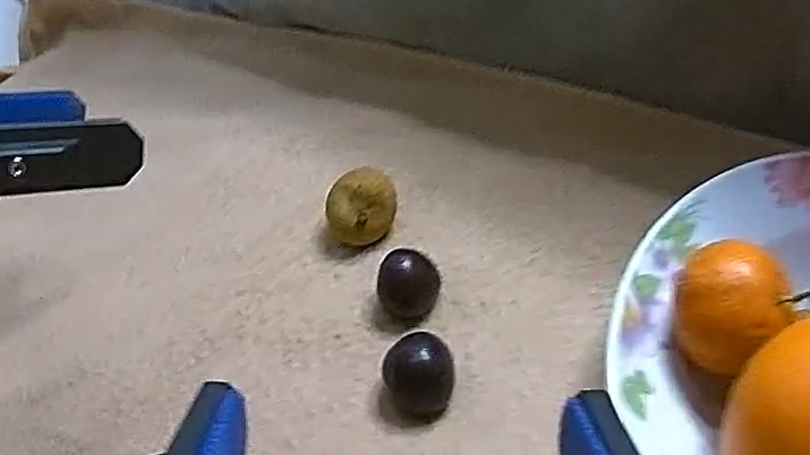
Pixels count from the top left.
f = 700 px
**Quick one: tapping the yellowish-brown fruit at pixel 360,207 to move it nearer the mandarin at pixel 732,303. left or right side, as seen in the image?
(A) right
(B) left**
B

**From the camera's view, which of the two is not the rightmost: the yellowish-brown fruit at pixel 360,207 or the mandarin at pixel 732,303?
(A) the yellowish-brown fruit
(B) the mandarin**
A

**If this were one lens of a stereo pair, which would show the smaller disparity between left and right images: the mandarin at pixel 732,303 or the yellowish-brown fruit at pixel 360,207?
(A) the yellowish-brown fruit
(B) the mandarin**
A

